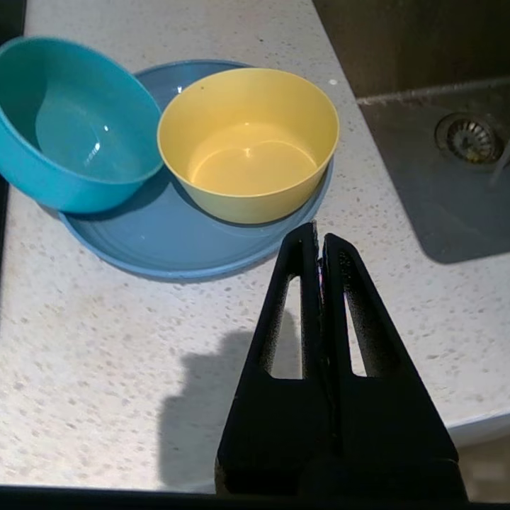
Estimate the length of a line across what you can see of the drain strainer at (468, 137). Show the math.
Real span ≈ 8.9 cm
Edge pixels: (440, 121), (499, 155)
Span in the image = √((499 - 440)² + (155 - 121)²) = 68 px
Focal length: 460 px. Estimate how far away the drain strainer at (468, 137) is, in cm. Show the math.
Distance from the camera = focal length × real span / span in the image = 460 × 8.9 / 68 = 60.2 cm
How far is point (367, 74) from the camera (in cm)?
61.8
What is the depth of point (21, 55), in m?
0.278
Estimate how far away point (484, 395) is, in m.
0.275
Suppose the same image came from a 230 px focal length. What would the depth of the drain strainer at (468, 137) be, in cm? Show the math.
Distance from the camera = focal length × real span / span in the image = 230 × 8.9 / 68 = 30.1 cm
